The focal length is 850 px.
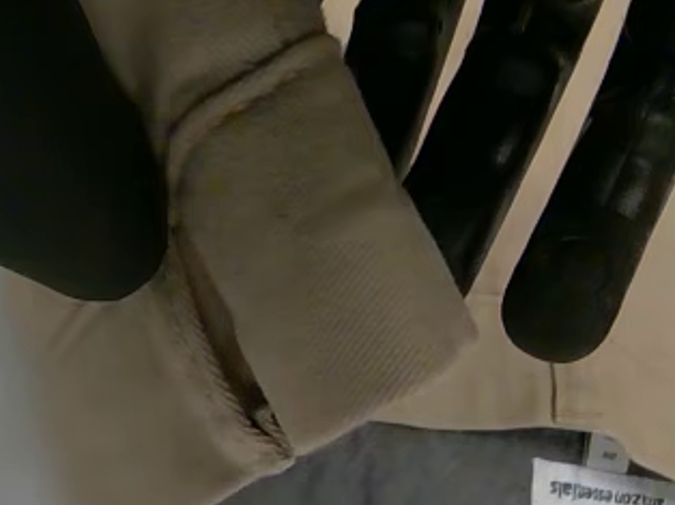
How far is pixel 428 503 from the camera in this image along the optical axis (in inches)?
9.23

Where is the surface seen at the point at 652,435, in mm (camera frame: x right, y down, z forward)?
(105, 61, 282)

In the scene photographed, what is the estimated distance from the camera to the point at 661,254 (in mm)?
319

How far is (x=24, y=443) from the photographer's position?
18.2 cm

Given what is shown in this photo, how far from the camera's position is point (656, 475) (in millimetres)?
286

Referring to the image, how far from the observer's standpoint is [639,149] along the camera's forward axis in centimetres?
12.6

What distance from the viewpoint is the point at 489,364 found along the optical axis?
256 millimetres

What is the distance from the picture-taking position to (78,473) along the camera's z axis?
18.5 centimetres

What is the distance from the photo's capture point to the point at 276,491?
0.21m

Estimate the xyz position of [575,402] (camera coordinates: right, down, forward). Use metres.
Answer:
(0.075, 0.048, 0.268)

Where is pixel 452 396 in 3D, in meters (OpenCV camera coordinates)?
(0.033, 0.042, 0.246)

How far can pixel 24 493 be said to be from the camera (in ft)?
0.59
